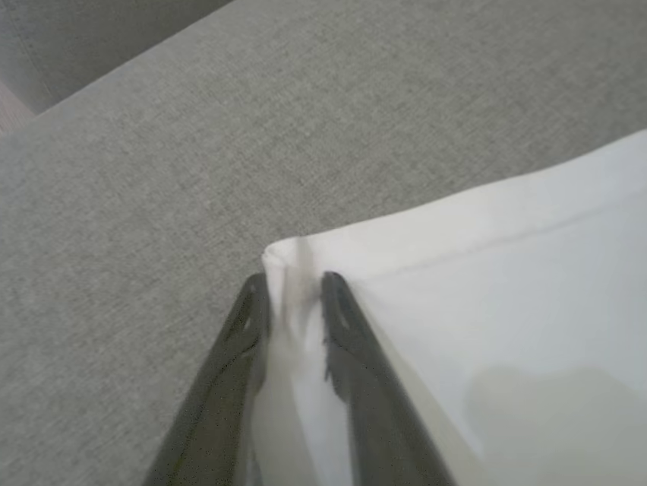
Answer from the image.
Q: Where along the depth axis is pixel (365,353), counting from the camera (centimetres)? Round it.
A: I'd estimate 8cm.
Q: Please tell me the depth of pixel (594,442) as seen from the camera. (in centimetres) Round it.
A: Approximately 9cm.
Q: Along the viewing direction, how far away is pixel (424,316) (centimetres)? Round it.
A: Its depth is about 10cm.
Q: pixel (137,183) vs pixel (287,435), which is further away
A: Pixel (137,183), by depth.
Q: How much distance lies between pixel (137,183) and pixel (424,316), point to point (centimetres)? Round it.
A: Straight line: 9cm.
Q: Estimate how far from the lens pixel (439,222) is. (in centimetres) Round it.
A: 11cm, roughly.
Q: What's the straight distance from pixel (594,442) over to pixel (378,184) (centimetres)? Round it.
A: Close to 8cm.
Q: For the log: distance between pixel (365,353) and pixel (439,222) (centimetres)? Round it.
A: About 5cm, straight-line.
